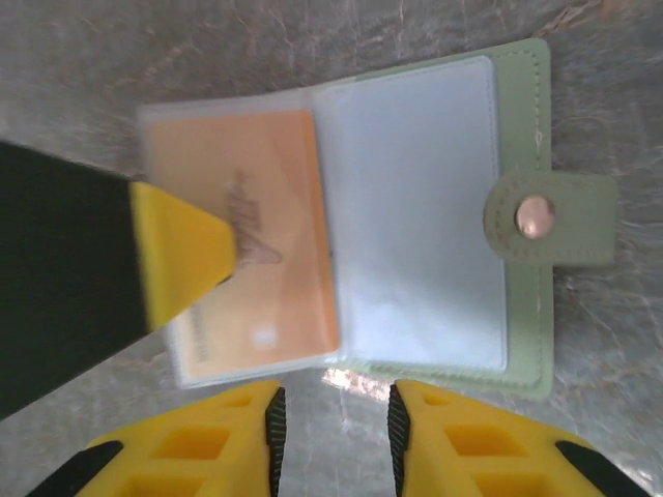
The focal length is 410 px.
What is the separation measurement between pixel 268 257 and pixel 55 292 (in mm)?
65

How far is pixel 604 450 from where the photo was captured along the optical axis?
0.119 metres

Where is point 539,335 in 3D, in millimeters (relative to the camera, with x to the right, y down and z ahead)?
(62, 28, 123)

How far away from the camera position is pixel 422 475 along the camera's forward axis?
6.4cm

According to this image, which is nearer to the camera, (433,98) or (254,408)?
(254,408)

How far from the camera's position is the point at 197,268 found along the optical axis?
109mm

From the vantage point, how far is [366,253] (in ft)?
0.455

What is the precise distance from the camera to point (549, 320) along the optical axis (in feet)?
0.398

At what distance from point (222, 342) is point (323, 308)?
0.036 meters

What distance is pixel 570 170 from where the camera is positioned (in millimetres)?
116

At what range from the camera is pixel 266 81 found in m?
0.156

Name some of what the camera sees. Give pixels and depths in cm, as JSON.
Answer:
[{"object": "orange credit card", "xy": [259, 208], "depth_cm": 13.6}, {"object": "mint-green card holder", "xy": [522, 134], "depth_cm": 12.0}]

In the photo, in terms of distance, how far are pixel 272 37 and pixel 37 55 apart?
0.150 m

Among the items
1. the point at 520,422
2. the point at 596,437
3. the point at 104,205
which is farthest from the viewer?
the point at 596,437

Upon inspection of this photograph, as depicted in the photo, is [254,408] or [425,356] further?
[425,356]

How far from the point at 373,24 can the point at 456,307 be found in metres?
0.098

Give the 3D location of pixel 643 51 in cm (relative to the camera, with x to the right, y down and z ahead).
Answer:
(8.2, -5.2, 10.7)

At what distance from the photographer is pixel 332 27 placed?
0.470ft
